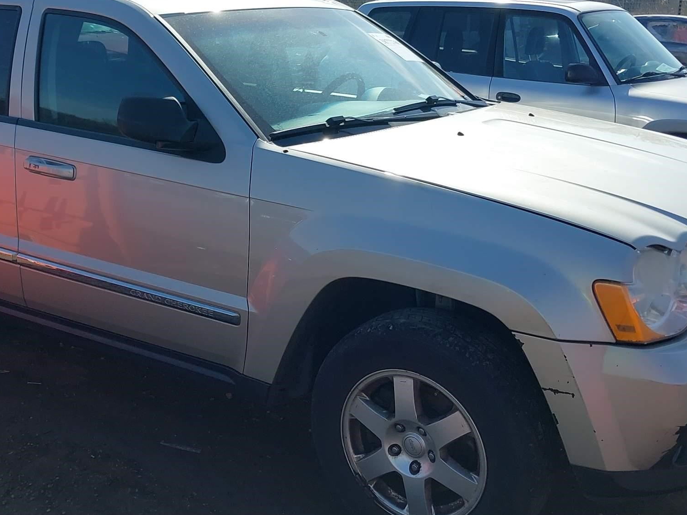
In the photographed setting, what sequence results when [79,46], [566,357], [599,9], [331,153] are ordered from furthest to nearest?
[599,9] > [79,46] > [331,153] > [566,357]

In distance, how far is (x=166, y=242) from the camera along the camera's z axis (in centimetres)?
346

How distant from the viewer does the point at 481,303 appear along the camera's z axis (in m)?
2.81

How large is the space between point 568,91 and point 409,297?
443 cm

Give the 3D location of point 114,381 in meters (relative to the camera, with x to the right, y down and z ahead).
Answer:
(-1.15, 0.62, 4.46)

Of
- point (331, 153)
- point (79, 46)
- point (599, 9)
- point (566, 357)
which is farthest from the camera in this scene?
point (599, 9)

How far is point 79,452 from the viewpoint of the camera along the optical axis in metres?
3.77

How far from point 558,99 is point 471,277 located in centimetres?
466

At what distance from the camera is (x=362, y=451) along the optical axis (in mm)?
3227

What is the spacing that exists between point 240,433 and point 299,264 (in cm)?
119

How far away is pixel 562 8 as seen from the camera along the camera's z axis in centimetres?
723

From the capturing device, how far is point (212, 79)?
3.43 meters

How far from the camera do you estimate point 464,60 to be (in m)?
7.52

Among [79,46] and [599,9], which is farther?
[599,9]

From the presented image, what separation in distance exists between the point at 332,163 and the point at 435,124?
800mm

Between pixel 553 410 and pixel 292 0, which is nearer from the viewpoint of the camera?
pixel 553 410

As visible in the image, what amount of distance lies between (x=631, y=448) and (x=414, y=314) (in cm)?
77

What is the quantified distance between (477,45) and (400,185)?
4.81 meters

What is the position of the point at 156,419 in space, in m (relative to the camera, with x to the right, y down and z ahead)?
(-0.86, 0.73, 4.09)

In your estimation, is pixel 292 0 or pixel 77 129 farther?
pixel 292 0

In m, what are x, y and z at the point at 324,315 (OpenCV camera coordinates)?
(-0.07, 0.21, 3.25)

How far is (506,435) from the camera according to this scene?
2823 millimetres

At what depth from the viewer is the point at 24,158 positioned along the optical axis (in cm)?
381
